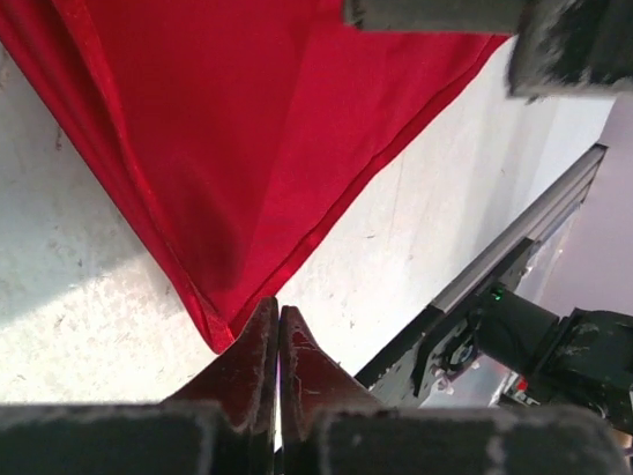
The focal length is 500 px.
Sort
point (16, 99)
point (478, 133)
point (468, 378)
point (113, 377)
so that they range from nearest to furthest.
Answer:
point (16, 99) < point (113, 377) < point (478, 133) < point (468, 378)

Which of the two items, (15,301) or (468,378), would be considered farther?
(468,378)

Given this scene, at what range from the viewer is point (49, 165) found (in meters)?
0.11

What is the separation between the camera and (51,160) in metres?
0.11

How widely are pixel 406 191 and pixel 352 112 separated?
8.3cm

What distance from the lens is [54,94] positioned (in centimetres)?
10.1

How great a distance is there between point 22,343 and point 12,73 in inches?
2.72

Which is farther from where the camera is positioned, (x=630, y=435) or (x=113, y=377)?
(x=630, y=435)

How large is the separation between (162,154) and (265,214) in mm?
52

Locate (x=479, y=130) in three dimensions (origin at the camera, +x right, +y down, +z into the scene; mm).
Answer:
(96, -63, 303)

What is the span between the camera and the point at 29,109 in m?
0.10

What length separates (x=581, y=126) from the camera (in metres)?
0.50

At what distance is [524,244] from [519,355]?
0.12 metres

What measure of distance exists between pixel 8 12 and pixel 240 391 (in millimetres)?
81

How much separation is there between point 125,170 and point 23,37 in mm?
36

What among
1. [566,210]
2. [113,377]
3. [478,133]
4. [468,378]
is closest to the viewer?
[113,377]

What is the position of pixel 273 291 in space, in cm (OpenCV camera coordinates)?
(-1.7, 2.1, 19.4)

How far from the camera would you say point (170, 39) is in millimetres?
114

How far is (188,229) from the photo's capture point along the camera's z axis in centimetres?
14.7

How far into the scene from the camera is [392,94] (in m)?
0.20

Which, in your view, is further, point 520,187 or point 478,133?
point 520,187

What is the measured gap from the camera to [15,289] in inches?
4.62

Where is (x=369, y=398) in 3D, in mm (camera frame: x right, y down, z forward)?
(8, 26, 81)
